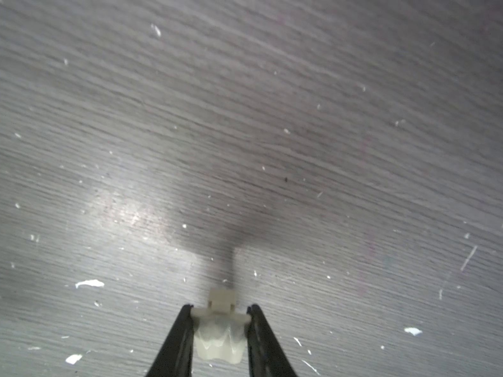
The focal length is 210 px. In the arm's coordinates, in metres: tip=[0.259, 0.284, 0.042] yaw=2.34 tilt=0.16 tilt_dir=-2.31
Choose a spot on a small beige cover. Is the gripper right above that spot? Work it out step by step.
Small beige cover: at (218, 338)
Where the gripper would land: (218, 315)
Error right in the picture ≈ 0.000 m
Error up in the picture ≈ -0.006 m
Picture right, in the arm's axes = (cos(yaw), sin(yaw)) = (cos(2.34), sin(2.34)) = (-0.696, 0.718)
Picture up, in the arm's axes = (-sin(yaw), cos(yaw)) = (-0.718, -0.696)
Move = error right × picture right + error up × picture up = 0.000 × (-0.696, 0.718) + (-0.006) × (-0.718, -0.696) = (0.004, 0.004) m
Target = tip + move = (0.259, 0.284) + (0.004, 0.004) = (0.263, 0.288) m
Length of the move = √(0.004² + 0.004²) = 0.006 m
Lined up (within 0.02 m)? 0.006 < 0.02, so yes
